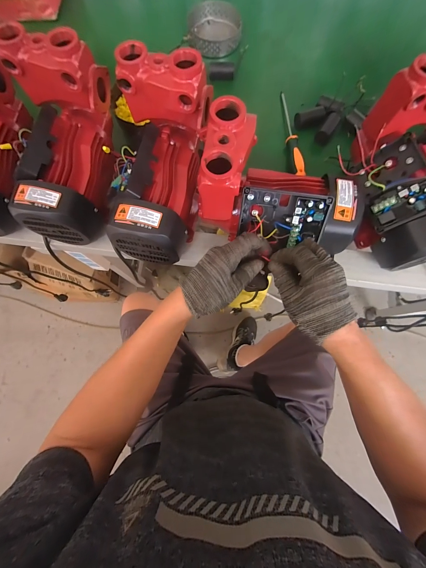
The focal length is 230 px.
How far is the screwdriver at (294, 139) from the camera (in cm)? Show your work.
Edge pixels: (280, 93), (300, 176)
Physical size across the view: about 18.2 cm
Size in pixels = sqrt((300 - 280)^2 + (176 - 93)^2) = 85 px
Depth = focal length * physical size / size in pixels = 230 * 18.2 / 85 = 49.2 cm
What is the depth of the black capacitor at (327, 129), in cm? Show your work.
Edge pixels: (339, 112), (318, 144)
Physical size across the view: about 8.3 cm
Size in pixels = sqrt((339 - 318)^2 + (144 - 112)^2) = 38 px
Depth = focal length * physical size / size in pixels = 230 * 8.3 / 38 = 50.2 cm
